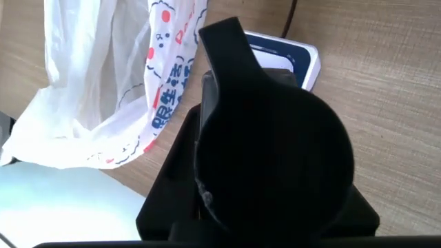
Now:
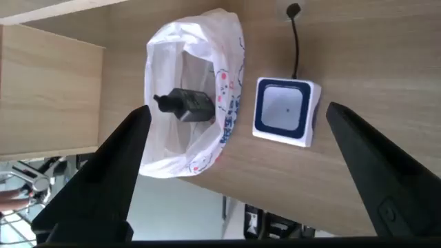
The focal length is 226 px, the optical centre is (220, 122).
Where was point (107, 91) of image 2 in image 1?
[9, 23]
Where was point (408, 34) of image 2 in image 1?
out of view
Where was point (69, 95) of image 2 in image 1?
out of view
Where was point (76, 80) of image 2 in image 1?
out of view
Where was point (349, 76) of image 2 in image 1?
[371, 52]
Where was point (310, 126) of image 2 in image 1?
hidden
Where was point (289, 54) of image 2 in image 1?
[281, 2]
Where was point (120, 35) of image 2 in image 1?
out of view
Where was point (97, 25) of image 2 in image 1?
out of view
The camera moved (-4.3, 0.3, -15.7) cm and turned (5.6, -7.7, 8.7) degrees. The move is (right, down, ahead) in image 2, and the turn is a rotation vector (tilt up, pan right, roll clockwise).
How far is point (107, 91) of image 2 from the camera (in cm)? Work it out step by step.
Match in image 1: (9, 23)
Lens distortion: small
Without the rotation = (9, 23) rotated by (-5.6, 7.7, -8.7) degrees = (56, 83)
Shift in x = 56 - 107 = -51 px
Pixels from centre = 56 - 220 = -164 px
Depth = (focal length * move right - pixels from centre * move ahead) / shift = (226 * (-4.3) - (-164) * (-15.7)) / (-51) = (-971.8 - 2574.8) / (-51) = -3546.6 / (-51) = 69.5 cm
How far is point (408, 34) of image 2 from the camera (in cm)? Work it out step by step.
Match in image 1: out of view, so can't triangulate
Estimated depth: about 32.2 cm
